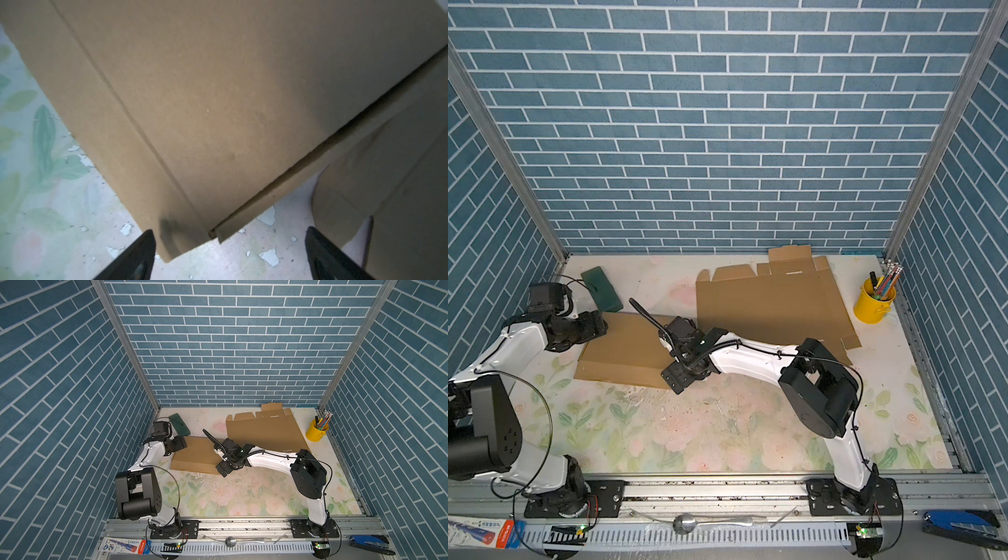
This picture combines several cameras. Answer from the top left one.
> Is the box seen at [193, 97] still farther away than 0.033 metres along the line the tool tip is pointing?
no
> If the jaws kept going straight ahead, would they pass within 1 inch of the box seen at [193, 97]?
no
